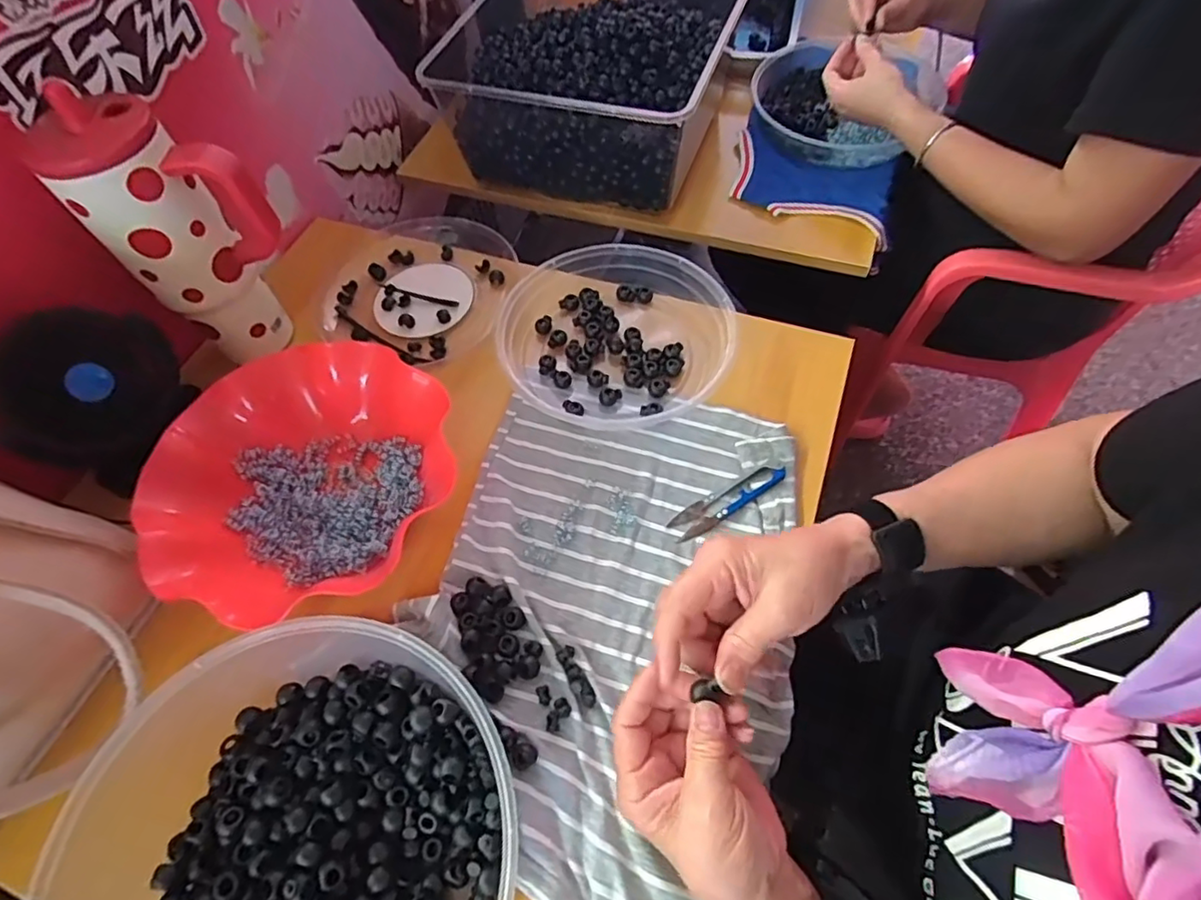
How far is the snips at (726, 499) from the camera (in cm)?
46.5
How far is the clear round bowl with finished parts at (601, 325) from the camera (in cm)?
53.9
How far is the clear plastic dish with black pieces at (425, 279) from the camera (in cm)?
60.0
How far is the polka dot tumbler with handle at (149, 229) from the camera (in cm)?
48.3
